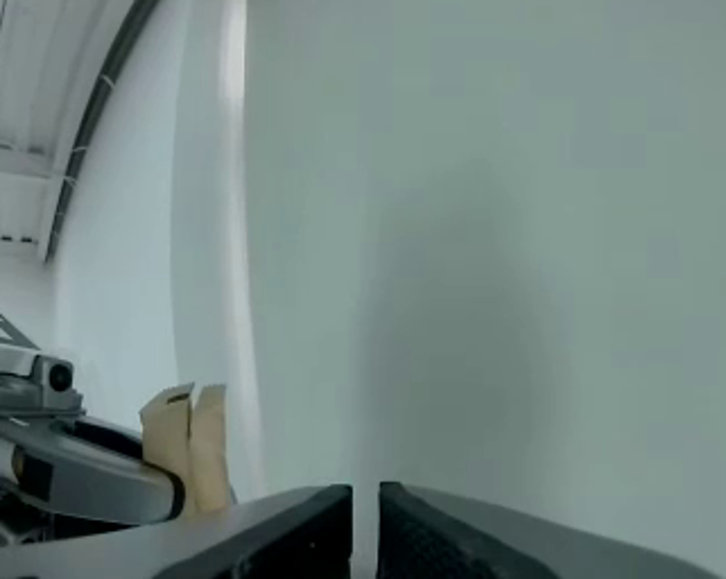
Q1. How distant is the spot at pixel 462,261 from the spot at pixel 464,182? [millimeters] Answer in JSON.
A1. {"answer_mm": 104}

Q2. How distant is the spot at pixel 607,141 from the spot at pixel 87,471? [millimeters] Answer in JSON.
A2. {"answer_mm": 504}

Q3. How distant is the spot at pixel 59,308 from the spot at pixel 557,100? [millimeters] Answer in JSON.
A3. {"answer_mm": 3280}

